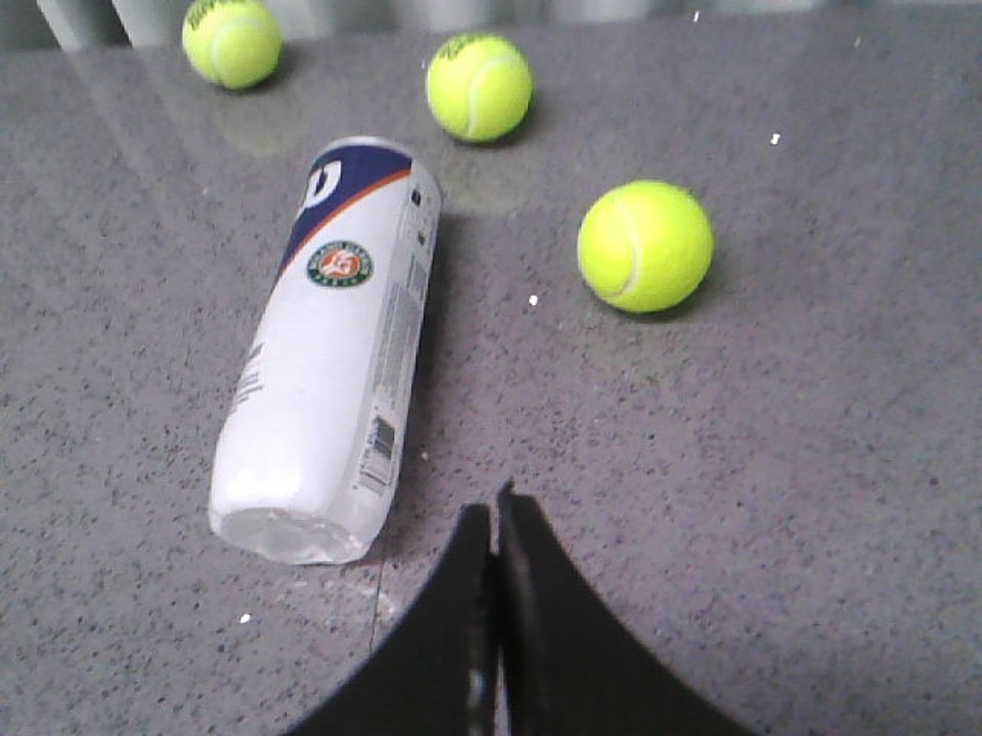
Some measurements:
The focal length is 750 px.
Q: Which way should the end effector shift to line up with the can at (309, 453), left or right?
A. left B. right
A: A. left
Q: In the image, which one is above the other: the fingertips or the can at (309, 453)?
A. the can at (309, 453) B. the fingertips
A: A. the can at (309, 453)
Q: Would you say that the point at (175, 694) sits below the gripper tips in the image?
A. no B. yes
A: B. yes
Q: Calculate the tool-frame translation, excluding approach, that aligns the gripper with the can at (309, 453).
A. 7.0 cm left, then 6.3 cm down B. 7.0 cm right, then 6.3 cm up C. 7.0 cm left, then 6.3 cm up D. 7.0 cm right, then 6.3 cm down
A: A. 7.0 cm left, then 6.3 cm down
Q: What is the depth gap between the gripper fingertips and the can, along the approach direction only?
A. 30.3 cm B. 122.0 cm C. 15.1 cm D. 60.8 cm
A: C. 15.1 cm
